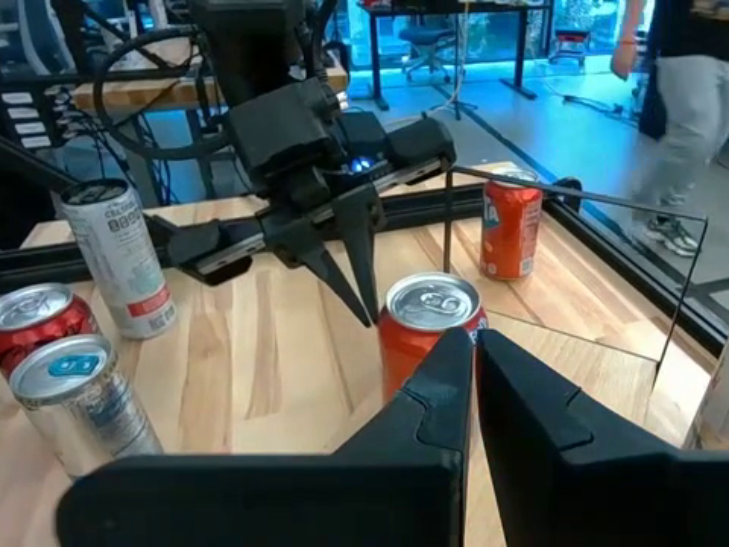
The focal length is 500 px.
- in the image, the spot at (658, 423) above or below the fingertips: below
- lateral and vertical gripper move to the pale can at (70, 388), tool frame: 0.213 m left, then 0.102 m down
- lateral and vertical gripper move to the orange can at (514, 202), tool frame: 0.076 m right, then 0.062 m down
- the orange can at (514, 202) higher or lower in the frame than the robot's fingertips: higher
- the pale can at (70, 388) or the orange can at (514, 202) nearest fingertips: the pale can
